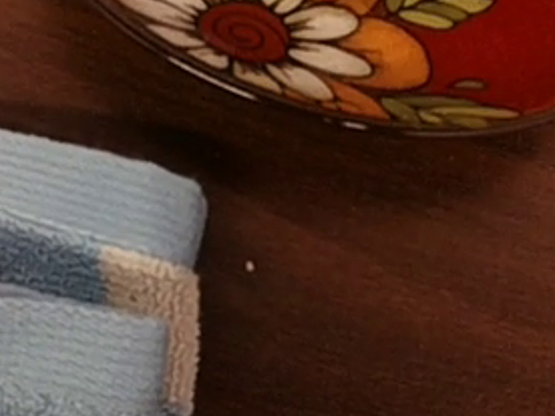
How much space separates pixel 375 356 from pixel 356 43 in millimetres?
62

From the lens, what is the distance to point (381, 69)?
0.13m

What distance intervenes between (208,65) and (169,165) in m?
0.02

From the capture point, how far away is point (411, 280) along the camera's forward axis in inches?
5.00

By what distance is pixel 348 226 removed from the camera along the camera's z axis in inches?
5.08

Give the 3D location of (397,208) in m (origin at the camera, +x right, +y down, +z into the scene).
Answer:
(0.023, 0.000, 0.132)

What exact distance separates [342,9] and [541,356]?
8.1cm

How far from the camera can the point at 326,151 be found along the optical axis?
0.440 ft

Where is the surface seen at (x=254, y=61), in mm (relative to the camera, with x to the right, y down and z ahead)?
(-4, -27, 122)

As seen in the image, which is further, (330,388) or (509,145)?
(509,145)

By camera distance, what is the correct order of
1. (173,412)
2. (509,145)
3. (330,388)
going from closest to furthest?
(173,412) → (330,388) → (509,145)

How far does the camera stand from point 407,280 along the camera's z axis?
127mm

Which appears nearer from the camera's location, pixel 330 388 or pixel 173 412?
pixel 173 412

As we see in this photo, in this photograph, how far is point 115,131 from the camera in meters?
0.13

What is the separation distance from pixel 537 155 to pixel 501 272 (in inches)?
1.17

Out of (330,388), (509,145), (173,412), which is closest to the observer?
(173,412)

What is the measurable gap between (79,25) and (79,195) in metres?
0.05

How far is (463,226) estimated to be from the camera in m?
0.13

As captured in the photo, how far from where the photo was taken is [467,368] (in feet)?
0.40

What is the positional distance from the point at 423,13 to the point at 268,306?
7.1cm

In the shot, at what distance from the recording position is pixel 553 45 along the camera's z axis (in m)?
0.14

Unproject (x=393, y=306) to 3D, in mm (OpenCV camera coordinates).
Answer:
(21, 18, 125)

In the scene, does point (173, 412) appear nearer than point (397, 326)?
Yes
